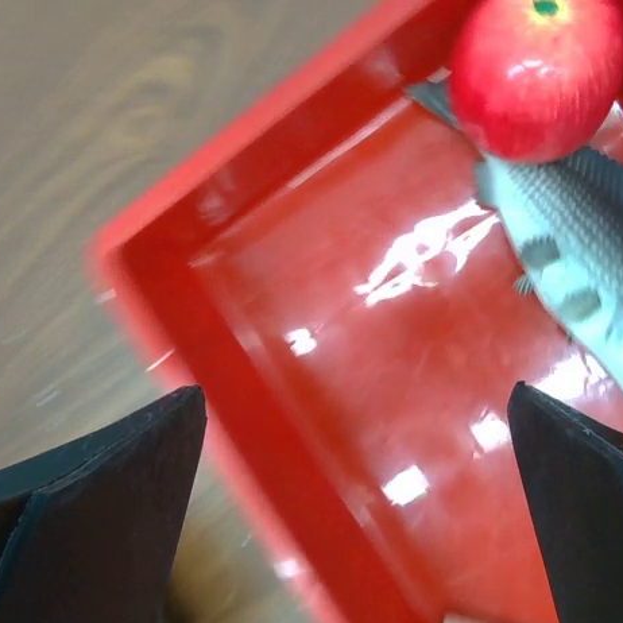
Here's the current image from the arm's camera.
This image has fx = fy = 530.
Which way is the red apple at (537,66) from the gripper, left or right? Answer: Right
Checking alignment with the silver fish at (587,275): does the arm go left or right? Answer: Right
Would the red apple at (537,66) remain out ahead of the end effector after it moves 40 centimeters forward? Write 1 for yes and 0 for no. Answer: 0
